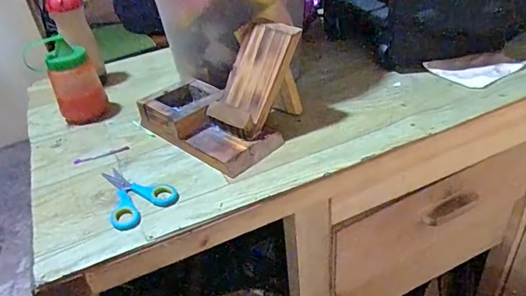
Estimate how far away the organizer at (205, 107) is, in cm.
59.4
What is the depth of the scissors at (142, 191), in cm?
51.8
